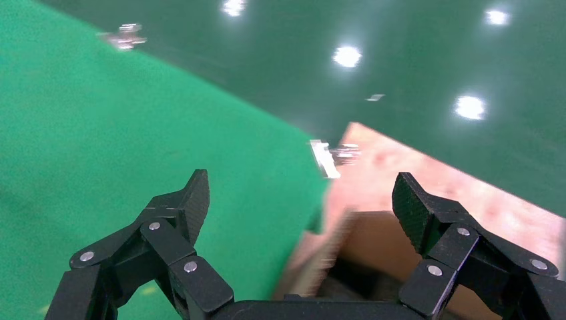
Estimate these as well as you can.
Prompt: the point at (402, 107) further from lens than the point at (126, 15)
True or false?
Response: False.

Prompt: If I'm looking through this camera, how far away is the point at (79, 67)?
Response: Maybe 563 millimetres.

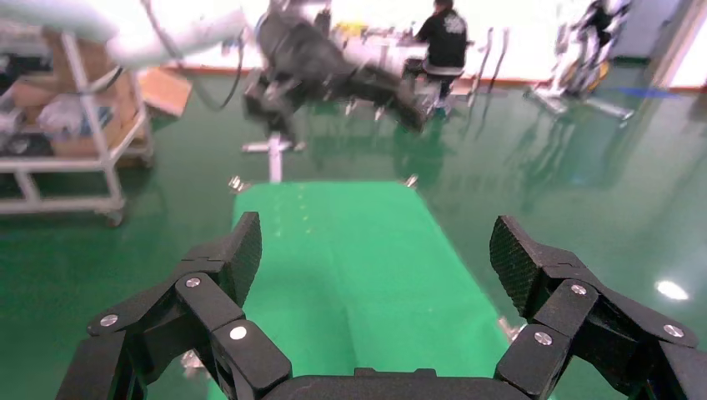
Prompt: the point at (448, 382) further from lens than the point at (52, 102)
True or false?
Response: False.

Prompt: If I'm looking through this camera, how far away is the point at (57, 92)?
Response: Maybe 1283 millimetres.

